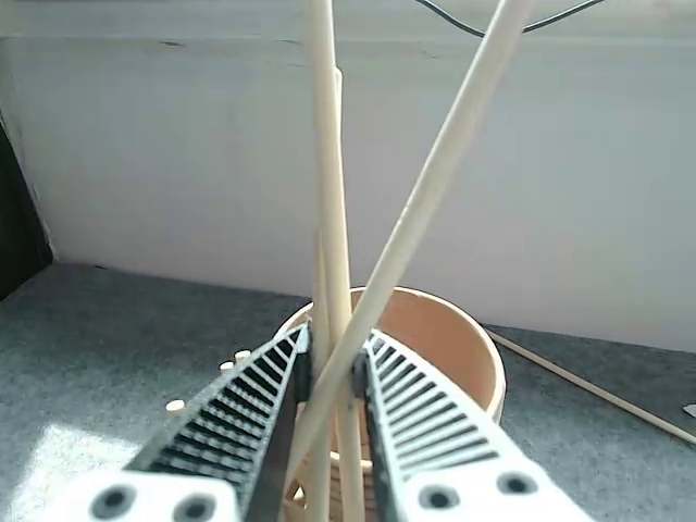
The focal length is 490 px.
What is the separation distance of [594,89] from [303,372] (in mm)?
309

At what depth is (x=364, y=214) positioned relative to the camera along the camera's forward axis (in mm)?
429

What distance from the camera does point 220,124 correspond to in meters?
0.42

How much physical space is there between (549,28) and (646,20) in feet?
0.17

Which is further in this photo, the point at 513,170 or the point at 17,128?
the point at 17,128

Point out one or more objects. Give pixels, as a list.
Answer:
- held chopsticks (325, 163)

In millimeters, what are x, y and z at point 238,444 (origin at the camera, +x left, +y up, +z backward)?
(20, -34, -90)

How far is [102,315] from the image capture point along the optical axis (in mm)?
473

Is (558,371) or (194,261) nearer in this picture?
(558,371)

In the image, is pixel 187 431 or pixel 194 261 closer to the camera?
pixel 187 431

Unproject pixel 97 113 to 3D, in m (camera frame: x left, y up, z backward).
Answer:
(0.225, 0.132, -0.443)

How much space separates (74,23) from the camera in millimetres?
376

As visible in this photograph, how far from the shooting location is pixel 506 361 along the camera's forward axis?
410mm

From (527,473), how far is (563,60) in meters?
0.32

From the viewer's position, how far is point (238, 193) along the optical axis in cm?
45.0

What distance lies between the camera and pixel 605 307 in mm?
416

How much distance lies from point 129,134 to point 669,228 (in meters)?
0.45

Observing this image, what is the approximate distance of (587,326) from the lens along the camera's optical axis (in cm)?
42.9
